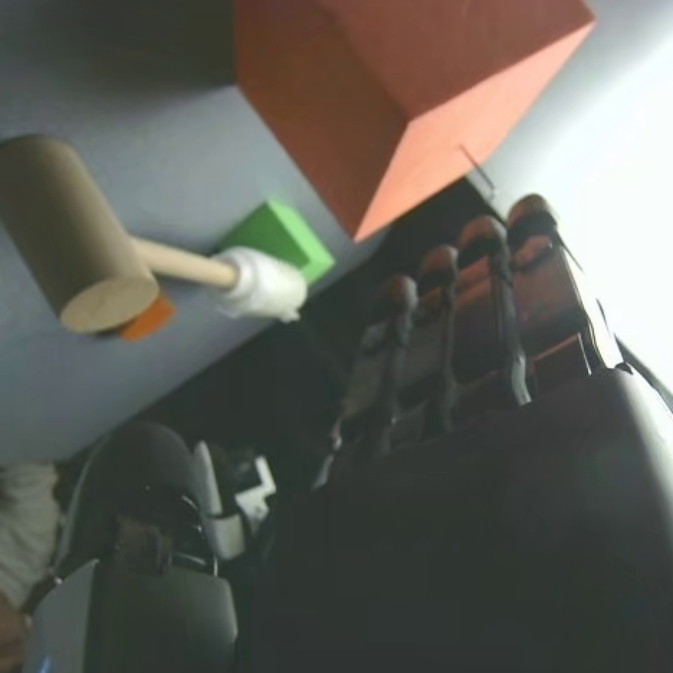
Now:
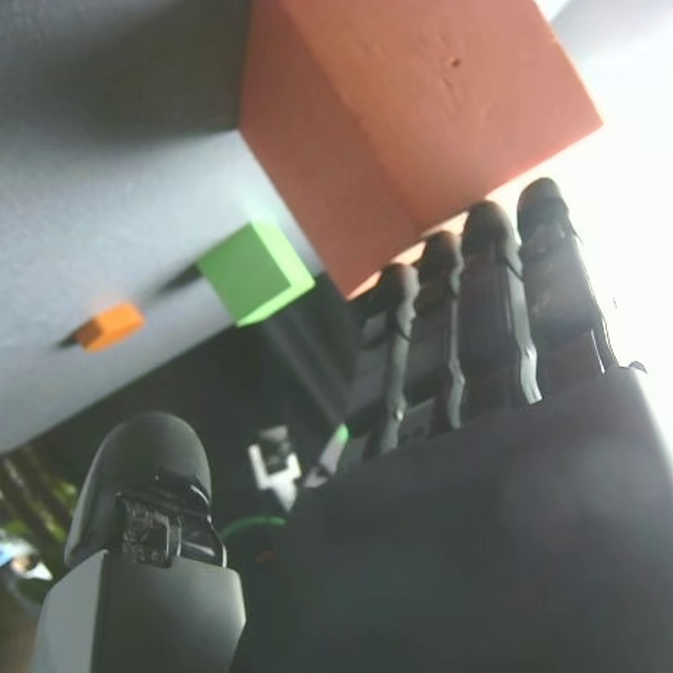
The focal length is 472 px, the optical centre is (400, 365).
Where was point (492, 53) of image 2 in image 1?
out of view
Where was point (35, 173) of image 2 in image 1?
[43, 123]
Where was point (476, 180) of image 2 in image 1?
[465, 68]
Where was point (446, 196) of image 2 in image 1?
[434, 84]
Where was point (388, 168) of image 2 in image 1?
[371, 59]
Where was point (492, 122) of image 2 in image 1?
[478, 14]
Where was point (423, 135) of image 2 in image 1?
[406, 27]
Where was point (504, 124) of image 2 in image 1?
[491, 15]
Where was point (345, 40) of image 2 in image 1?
out of view
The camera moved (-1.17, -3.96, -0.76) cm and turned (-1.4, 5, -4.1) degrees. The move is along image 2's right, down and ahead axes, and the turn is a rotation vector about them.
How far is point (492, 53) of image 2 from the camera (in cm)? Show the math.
Same point in image 1: out of view, so can't triangulate
Depth ≈ 18.3 cm
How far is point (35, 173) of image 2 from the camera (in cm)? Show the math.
Same point in image 1: (43, 123)
Lens distortion: small
Without the rotation = (43, 123) rotated by (1.4, -5, 4.1) degrees = (-11, 61)
Parallax in y = 61 - 173 = -112 px
Pixels from centre = 61 - 365 = -304 px
Depth = (focal length × move down - pixels from centre × move ahead) / parallax = (472 × (-3.96) - (-304) × (-0.76)) / (-112) = (-1869.12 - 231.04) / (-112) = -2100.16 / (-112) = 18.8 cm
